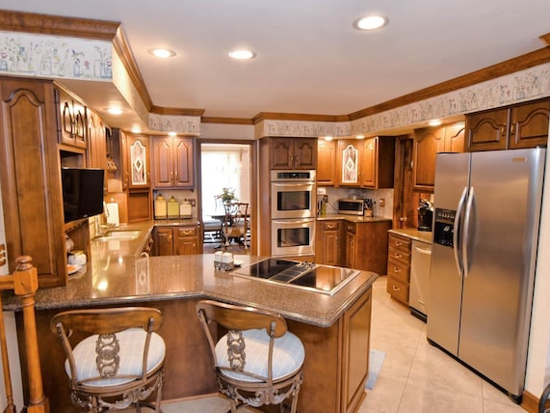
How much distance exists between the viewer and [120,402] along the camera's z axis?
1615 millimetres

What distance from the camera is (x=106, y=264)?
2.61 meters

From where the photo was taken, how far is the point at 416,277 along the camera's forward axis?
372cm

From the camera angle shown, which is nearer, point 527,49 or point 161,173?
point 527,49

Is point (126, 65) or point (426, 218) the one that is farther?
point (426, 218)

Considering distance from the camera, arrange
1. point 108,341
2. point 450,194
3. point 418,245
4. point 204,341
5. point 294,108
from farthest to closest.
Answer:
1. point 294,108
2. point 418,245
3. point 450,194
4. point 204,341
5. point 108,341

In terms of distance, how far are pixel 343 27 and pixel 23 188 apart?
2.13 m

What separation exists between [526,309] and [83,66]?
10.8ft

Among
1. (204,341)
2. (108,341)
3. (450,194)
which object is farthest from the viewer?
(450,194)

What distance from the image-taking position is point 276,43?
223 cm

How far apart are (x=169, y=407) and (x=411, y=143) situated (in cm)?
431

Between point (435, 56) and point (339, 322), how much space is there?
2046 millimetres

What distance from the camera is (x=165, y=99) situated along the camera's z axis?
393 cm

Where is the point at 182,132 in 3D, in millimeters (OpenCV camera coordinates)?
(-1294, -1028, 4581)

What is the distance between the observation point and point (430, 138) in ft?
12.6

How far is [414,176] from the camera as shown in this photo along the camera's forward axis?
13.6ft

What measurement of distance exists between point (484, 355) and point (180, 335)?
234 centimetres

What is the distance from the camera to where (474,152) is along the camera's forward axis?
266 cm

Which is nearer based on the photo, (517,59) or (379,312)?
(517,59)

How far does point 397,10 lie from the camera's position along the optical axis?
1.78 m

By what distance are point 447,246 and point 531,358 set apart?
0.97 metres

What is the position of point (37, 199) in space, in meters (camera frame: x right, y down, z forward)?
(-1.44, -0.04, 1.96)

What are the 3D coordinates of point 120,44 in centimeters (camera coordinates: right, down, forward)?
(-99, -103, 209)
